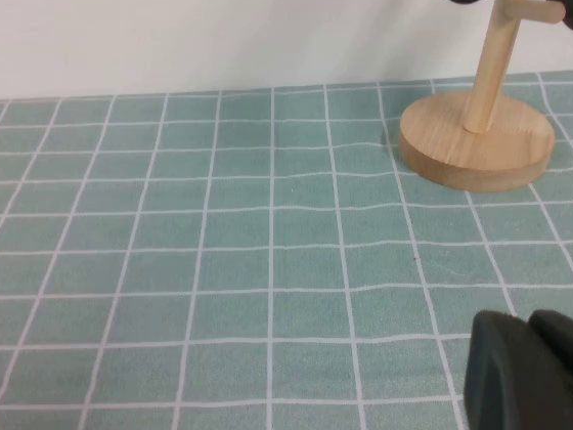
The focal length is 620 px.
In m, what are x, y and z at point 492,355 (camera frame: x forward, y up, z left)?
(0.098, -0.022, -0.032)

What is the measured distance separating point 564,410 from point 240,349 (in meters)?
0.315

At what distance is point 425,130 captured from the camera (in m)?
0.524

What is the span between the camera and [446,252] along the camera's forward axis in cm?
42.9

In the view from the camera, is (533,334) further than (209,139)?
No

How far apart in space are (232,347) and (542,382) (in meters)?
0.310

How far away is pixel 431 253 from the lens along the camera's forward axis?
1.411 feet

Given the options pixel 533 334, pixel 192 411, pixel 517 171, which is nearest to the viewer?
pixel 533 334

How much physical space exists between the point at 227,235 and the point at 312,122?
0.171m

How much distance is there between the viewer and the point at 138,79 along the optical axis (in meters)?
0.637

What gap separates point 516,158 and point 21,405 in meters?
0.382

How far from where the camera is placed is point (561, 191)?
1.537 feet

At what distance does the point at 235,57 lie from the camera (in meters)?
0.617

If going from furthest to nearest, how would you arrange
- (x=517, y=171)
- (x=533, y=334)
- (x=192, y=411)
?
(x=517, y=171) > (x=192, y=411) > (x=533, y=334)

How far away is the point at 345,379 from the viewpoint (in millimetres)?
355

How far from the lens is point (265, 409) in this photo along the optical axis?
344 mm

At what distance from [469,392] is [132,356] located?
0.989ft

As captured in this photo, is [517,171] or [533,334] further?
[517,171]

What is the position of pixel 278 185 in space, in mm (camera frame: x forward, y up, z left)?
(510, 24, 6)

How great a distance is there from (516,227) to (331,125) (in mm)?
202

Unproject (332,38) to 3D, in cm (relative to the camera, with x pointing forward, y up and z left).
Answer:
(60.0, 16.9, -4.4)

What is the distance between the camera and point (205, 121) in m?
0.604
